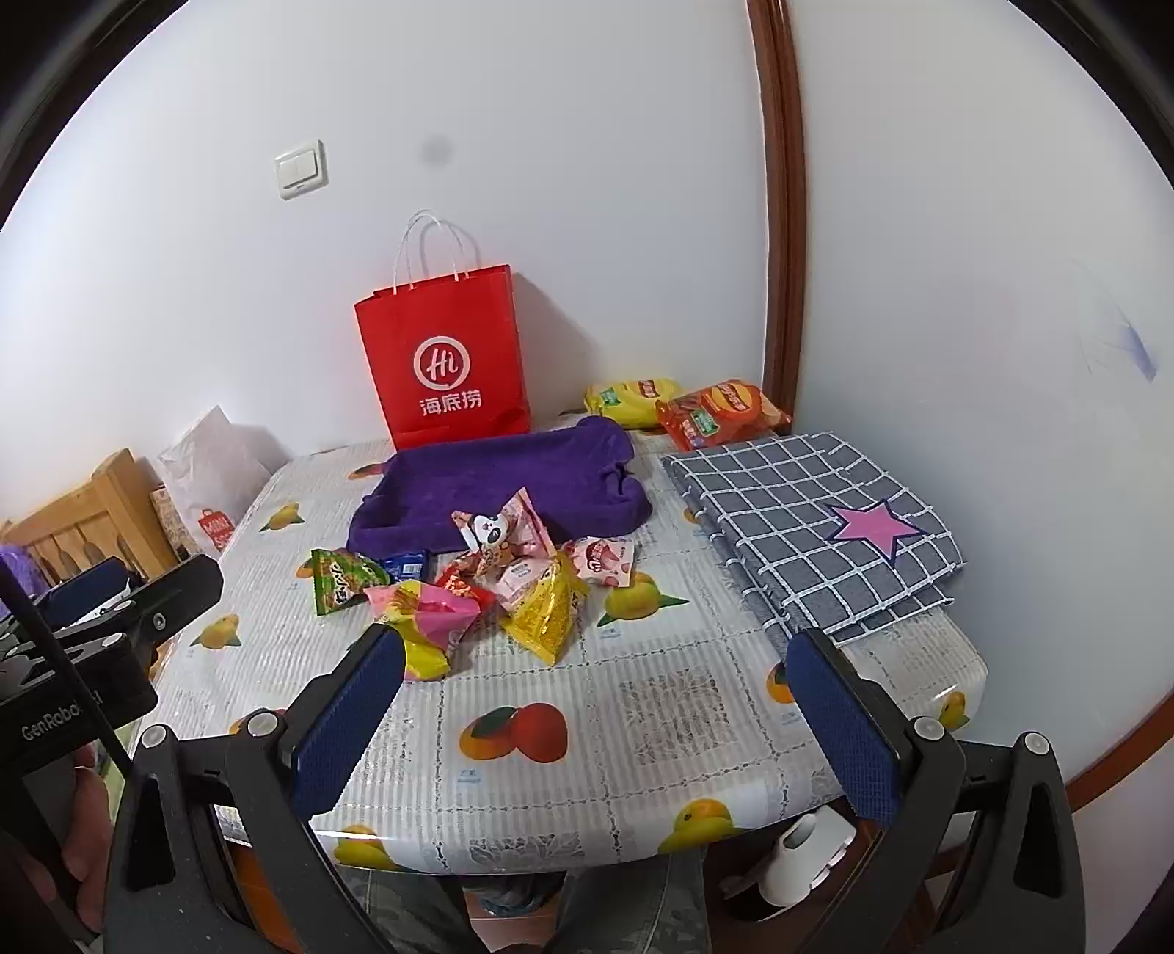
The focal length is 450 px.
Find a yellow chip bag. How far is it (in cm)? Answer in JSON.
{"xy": [540, 624], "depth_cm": 36.2}
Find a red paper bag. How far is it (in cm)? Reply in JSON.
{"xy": [442, 349], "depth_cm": 59.1}
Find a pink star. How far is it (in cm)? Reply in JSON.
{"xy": [874, 525], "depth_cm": 42.5}
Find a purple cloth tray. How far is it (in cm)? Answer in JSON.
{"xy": [572, 472], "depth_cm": 60.8}
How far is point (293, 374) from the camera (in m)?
0.661
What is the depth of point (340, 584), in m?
0.411
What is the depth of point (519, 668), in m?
0.354
